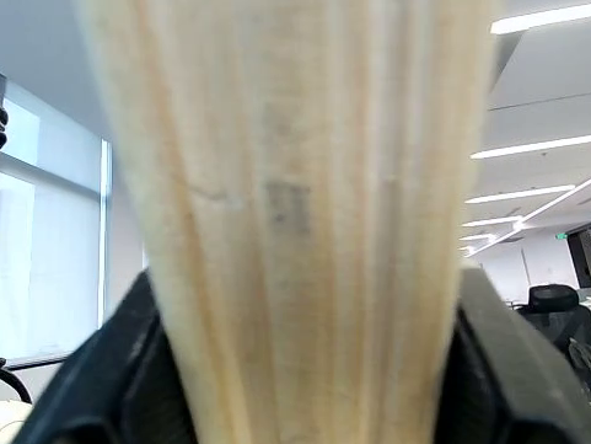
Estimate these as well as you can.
From the viewpoint of this photo, the point at (234, 389) is 0.063 meters away.
The camera is separated from the point at (340, 397) by 0.063 meters.
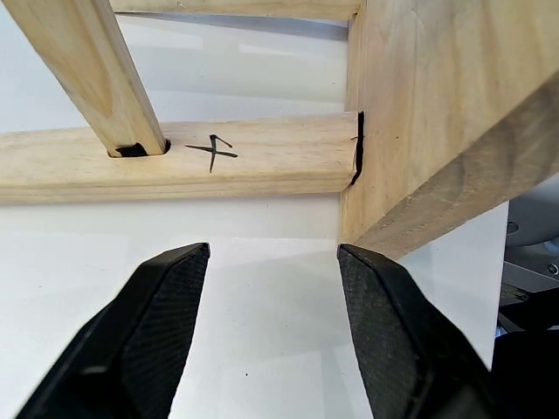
From the viewpoint of this photo, the point at (530, 43) is 0.050 meters away.
The camera is separated from the crossbar at (175, 157) by 0.120 meters.
